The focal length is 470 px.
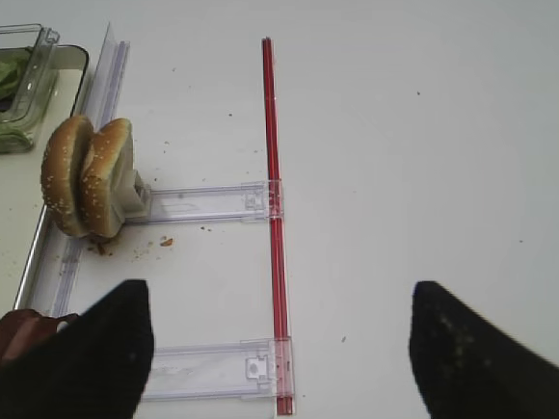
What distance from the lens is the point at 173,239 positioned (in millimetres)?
392

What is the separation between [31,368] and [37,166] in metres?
0.407

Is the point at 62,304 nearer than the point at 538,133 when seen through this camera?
Yes

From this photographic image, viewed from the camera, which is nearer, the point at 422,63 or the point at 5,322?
the point at 5,322

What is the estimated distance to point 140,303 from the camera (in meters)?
0.110

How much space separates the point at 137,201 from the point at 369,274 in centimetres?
19.4

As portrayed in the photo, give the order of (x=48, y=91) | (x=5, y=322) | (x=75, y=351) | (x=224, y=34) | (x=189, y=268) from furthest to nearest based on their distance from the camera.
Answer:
1. (x=224, y=34)
2. (x=48, y=91)
3. (x=189, y=268)
4. (x=5, y=322)
5. (x=75, y=351)

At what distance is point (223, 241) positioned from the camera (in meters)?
0.390

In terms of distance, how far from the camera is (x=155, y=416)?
31.7cm

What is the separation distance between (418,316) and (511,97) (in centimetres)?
43.8

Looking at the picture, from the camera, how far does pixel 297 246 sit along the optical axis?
386 millimetres

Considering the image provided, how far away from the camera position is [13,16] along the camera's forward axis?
0.572 meters

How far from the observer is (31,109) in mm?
456

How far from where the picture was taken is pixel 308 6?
57.3cm

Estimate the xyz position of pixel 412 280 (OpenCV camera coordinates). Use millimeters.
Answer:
(102, 55, 367)

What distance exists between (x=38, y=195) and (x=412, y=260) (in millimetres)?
325

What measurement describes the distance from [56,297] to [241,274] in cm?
14.1

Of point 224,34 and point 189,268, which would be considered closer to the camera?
point 189,268

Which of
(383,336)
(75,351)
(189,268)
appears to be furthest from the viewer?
(189,268)

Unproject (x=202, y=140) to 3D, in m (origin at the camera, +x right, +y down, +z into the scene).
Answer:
(-0.074, -0.067, 0.453)

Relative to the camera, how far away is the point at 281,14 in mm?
564

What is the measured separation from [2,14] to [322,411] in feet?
1.917

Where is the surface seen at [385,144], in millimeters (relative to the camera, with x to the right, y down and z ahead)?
(102, -63, 446)
